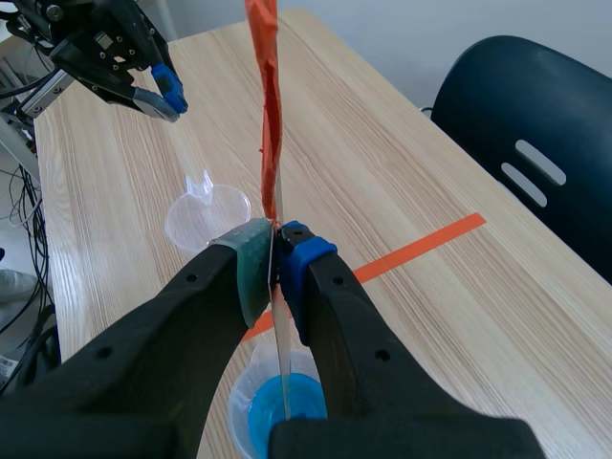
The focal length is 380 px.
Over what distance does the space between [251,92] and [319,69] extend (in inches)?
5.51

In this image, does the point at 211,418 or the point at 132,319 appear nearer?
the point at 132,319

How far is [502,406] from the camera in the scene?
0.369 meters

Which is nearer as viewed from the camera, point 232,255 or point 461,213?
point 232,255

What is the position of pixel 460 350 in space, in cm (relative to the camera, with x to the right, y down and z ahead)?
(16.0, 13.3, 40.2)

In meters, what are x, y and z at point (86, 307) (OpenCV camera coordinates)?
(-0.271, 0.096, 0.446)

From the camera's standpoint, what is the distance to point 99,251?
1.608 ft

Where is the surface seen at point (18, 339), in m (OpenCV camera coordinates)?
(-0.850, 0.326, 1.068)

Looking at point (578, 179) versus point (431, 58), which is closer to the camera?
point (578, 179)

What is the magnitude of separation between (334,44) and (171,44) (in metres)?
0.340

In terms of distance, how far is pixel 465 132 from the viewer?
726mm

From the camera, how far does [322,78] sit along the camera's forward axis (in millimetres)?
688

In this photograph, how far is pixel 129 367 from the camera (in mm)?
61

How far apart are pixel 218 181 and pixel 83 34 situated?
0.300 m

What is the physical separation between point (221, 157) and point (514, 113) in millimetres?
505

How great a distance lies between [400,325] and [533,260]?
19.2cm

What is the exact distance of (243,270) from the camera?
0.104 m

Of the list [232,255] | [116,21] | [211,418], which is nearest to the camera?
[232,255]

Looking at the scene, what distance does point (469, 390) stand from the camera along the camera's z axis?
0.379m

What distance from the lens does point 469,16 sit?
2.914ft

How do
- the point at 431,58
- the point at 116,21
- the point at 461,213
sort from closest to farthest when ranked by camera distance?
the point at 116,21 → the point at 461,213 → the point at 431,58

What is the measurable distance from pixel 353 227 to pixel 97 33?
342mm

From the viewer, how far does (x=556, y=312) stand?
42.2 cm
